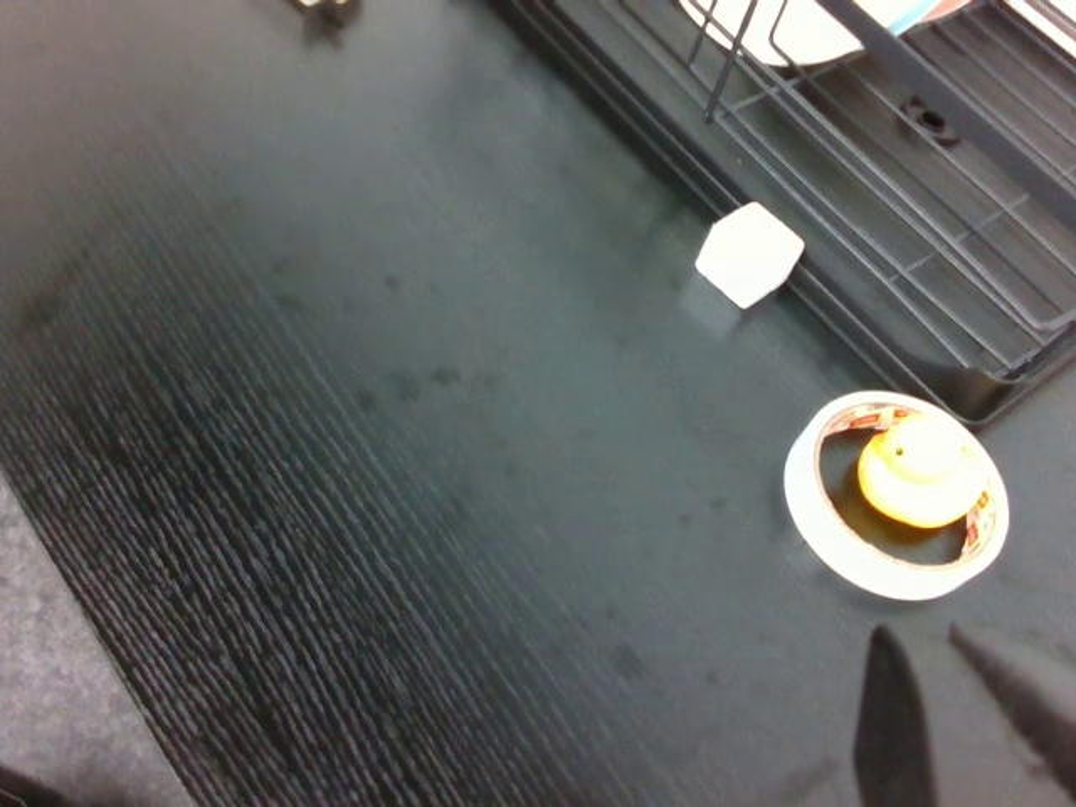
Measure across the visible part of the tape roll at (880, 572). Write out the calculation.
True size ≈ 9.2 cm
Edge pixels: (814, 415), (975, 576)
Size in the image = sqrt((975 - 814)^2 + (576 - 415)^2) = 228 px
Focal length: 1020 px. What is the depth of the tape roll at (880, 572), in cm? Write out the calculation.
Depth = focal length * true size / size in the image = 1020 * 9.2 / 228 = 41.2 cm
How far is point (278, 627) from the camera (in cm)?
37.2
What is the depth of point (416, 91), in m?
0.53
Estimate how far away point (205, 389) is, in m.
0.41
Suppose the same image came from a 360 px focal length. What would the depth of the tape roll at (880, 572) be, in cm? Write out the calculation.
Depth = focal length * true size / size in the image = 360 * 9.2 / 228 = 14.5 cm
